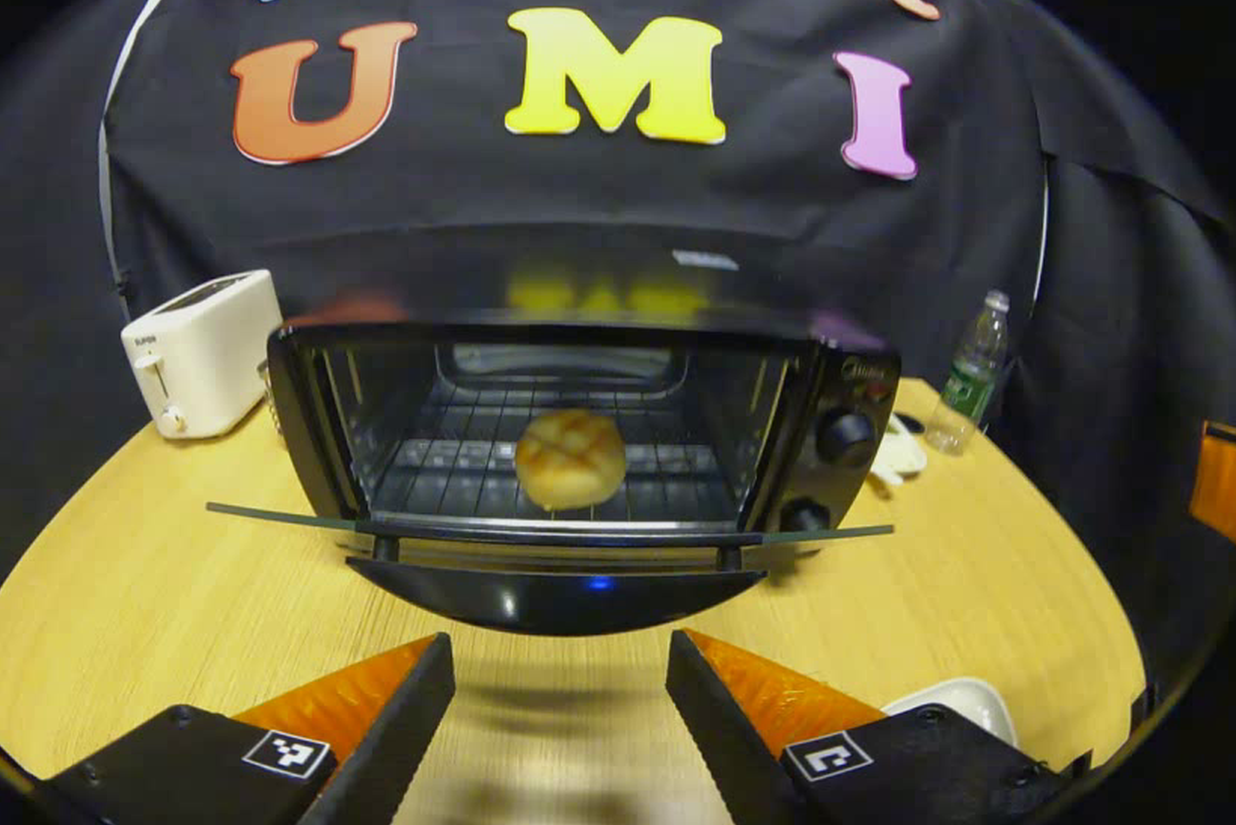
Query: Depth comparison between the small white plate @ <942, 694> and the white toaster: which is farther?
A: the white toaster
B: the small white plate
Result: A
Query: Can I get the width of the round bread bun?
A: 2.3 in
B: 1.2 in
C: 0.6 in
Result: A
